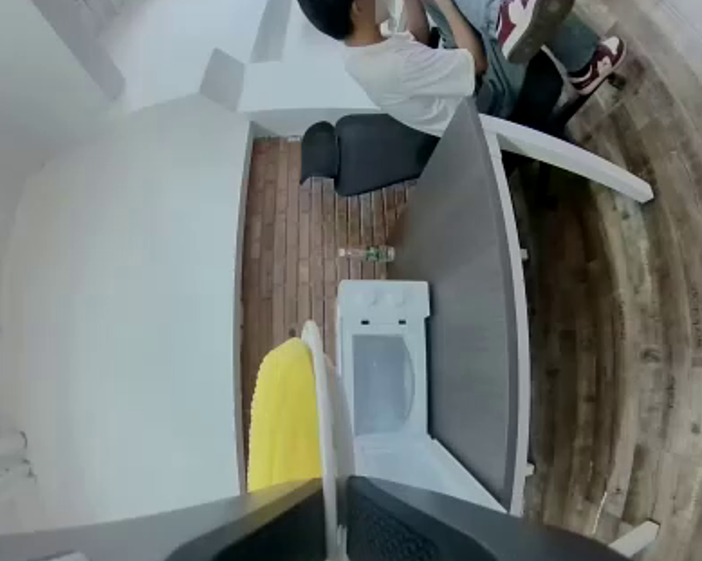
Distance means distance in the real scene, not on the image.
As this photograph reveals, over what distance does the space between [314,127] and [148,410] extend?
1.444 meters

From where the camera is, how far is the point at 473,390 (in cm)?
48.1

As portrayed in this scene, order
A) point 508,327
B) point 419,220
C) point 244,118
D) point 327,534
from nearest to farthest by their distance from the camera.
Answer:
point 327,534, point 508,327, point 419,220, point 244,118

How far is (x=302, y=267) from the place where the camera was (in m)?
1.243

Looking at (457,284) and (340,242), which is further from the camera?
(340,242)

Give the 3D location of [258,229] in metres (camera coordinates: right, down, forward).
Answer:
(-0.430, -0.248, 1.278)

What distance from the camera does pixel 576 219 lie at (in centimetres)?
101.4

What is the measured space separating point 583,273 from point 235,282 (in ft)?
4.731

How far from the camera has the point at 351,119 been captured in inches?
46.67

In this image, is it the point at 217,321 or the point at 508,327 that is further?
the point at 217,321

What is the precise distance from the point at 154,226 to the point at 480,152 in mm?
1289

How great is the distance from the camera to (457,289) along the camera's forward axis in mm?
595

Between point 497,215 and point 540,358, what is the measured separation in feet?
3.338

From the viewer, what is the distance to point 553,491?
0.803 meters

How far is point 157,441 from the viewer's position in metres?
0.870

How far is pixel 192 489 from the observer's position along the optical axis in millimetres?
825

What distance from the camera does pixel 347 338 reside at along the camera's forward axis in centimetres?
70.2

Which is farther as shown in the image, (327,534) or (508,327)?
(508,327)

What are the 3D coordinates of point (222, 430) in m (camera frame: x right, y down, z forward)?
(-0.521, 0.578, 0.910)

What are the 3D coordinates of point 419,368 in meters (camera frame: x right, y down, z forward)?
(0.190, 0.236, 0.702)

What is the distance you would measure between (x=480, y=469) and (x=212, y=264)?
1.157 meters

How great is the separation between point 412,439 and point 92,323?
56.77 inches

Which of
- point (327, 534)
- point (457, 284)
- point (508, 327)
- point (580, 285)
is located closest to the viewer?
point (327, 534)
